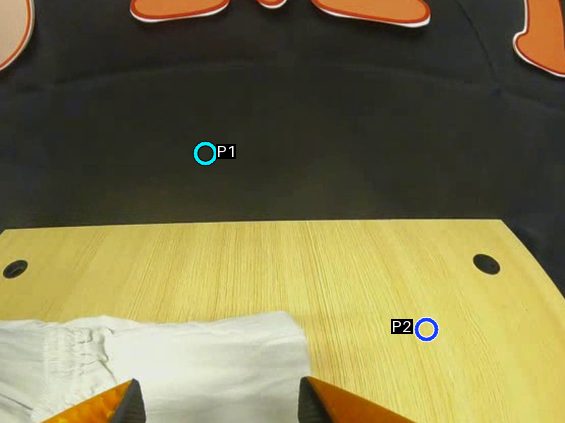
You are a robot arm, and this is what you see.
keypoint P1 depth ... 49.0 cm
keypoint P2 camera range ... 39.7 cm
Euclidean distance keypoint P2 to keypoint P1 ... 44.0 cm
